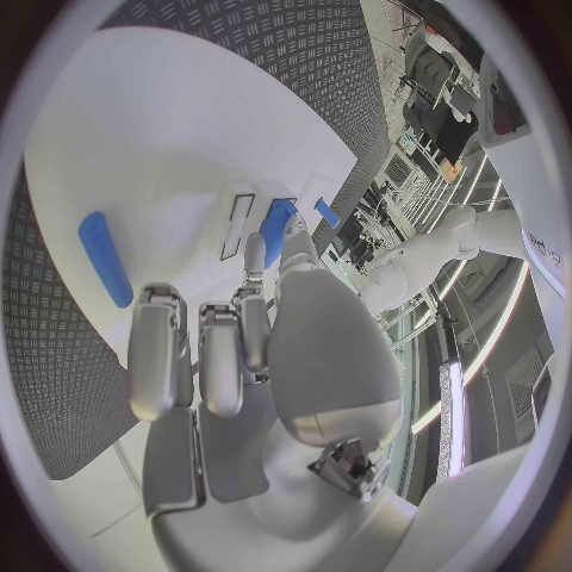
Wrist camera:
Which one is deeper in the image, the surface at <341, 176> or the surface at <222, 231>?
the surface at <341, 176>
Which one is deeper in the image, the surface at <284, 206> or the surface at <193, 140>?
the surface at <284, 206>
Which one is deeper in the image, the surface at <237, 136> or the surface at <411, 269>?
the surface at <411, 269>
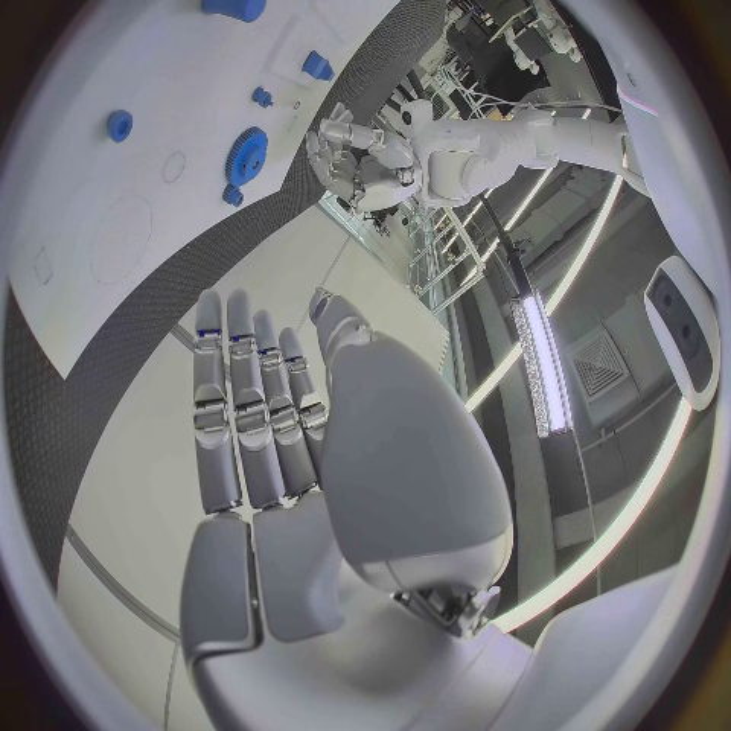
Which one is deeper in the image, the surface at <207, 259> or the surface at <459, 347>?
the surface at <459, 347>
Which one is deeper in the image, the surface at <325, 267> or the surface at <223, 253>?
the surface at <325, 267>
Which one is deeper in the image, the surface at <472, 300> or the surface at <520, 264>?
the surface at <472, 300>
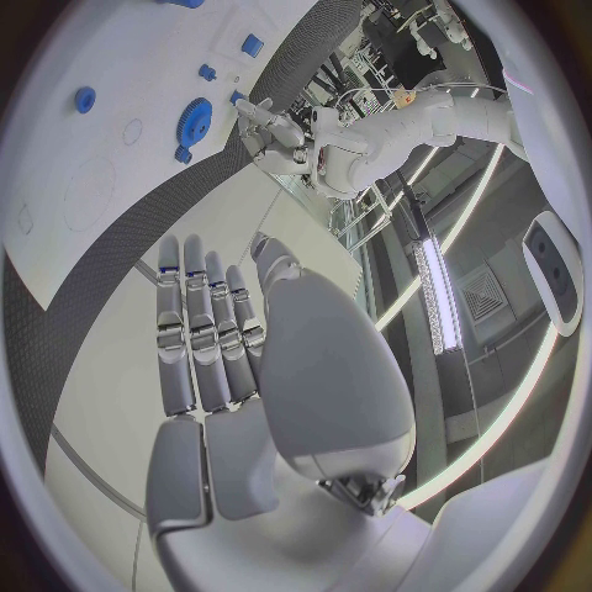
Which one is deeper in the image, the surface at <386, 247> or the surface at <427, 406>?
the surface at <386, 247>
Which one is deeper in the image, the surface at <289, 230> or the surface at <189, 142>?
the surface at <289, 230>
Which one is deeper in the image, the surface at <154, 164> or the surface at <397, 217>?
the surface at <397, 217>
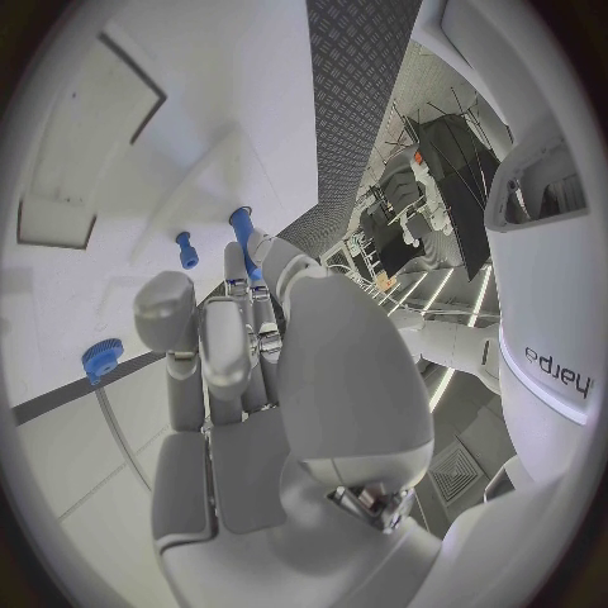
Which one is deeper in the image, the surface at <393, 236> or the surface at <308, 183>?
the surface at <393, 236>
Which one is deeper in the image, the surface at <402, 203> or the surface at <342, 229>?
the surface at <402, 203>
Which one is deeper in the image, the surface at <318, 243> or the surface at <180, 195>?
the surface at <318, 243>
